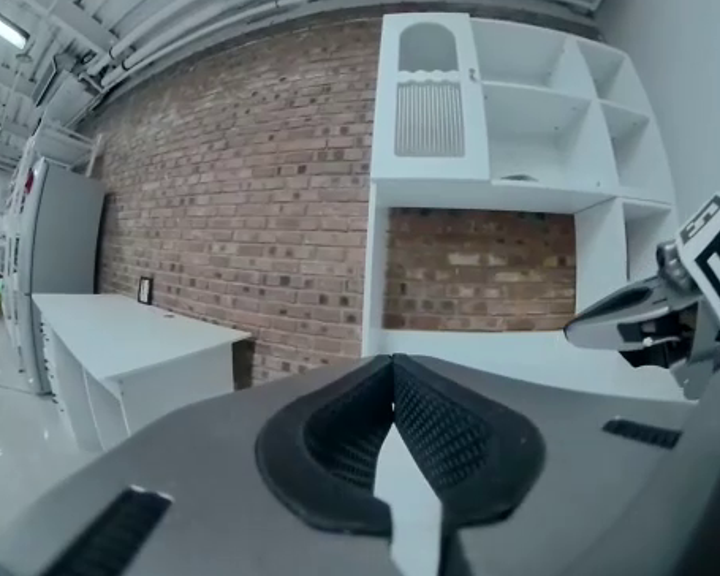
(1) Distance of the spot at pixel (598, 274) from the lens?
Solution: about 20.8 inches
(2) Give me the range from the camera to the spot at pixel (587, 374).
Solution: about 25.6 inches
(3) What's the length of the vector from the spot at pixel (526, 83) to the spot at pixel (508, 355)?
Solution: about 43.9 inches
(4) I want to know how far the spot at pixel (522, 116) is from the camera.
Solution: about 22.2 inches
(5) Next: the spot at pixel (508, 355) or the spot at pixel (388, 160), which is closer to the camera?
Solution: the spot at pixel (388, 160)
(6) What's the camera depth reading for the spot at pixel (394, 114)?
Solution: about 20.7 inches
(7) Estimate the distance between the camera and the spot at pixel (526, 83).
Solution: about 24.4 inches
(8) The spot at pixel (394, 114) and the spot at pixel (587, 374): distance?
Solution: about 43.8 inches
